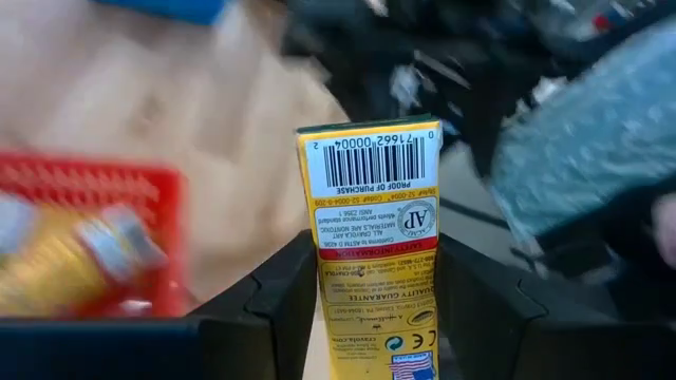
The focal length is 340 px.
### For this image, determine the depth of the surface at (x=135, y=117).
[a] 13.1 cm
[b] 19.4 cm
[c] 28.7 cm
c

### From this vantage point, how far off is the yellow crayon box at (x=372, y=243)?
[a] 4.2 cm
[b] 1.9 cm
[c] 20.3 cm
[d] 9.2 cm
d

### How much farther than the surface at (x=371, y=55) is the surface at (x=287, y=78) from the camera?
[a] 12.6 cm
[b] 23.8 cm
b

